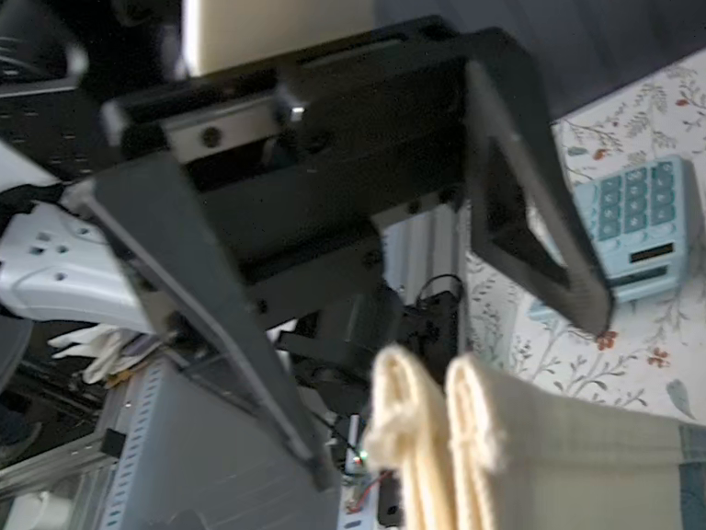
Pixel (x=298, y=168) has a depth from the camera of 0.18 m.
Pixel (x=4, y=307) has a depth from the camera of 0.46 m.
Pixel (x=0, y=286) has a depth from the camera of 0.44 m.
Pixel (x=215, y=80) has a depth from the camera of 0.18 m.
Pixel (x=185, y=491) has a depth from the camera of 0.71 m.
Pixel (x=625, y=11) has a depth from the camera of 0.56 m.
